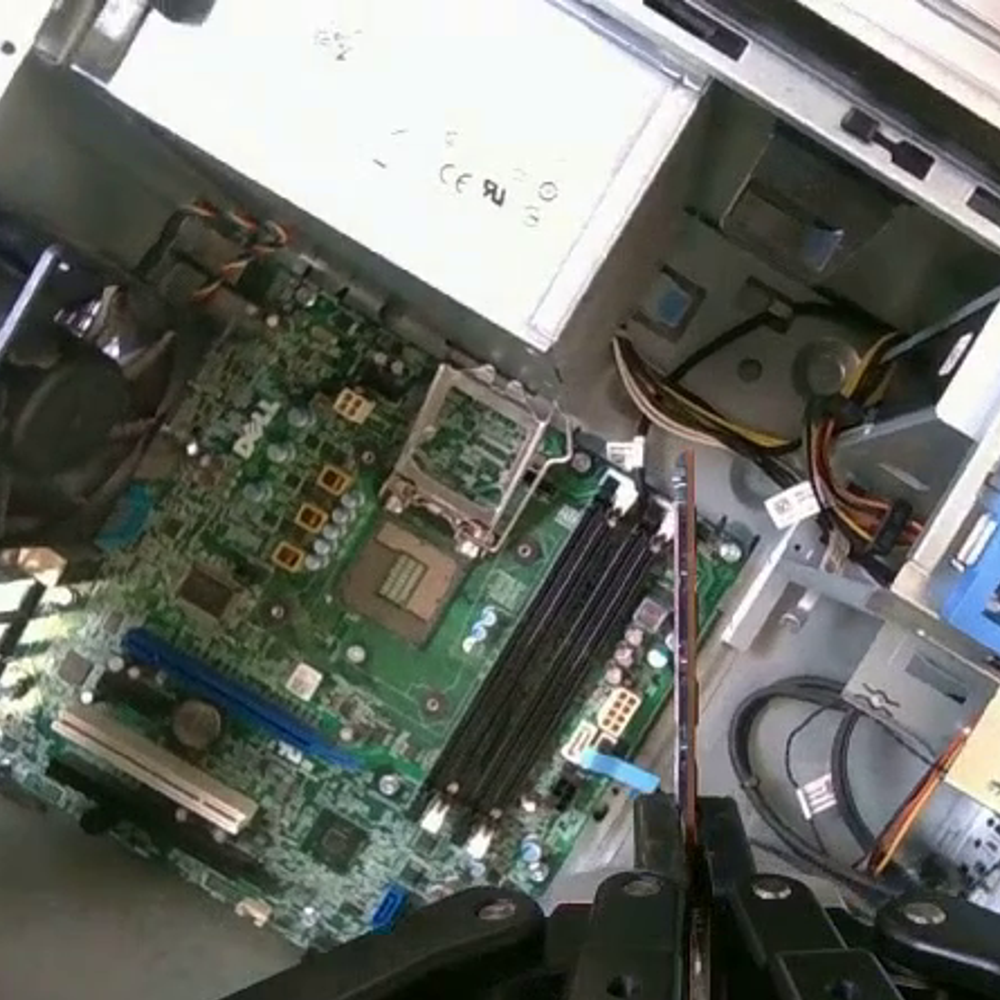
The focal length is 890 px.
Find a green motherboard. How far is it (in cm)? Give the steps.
Pixel: (347, 607)
Opposite edges: (222, 897), (506, 386)
Size in the image = sqrt((506 - 222)**2 + (897 - 386)**2) = 585 px
Real size ~ 24.6 cm
Distance from the camera = focal length * real size / size in the image = 890 * 24.6 / 585 = 37.4 cm
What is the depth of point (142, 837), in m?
0.370
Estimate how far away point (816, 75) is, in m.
0.212
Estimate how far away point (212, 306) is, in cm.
32.7
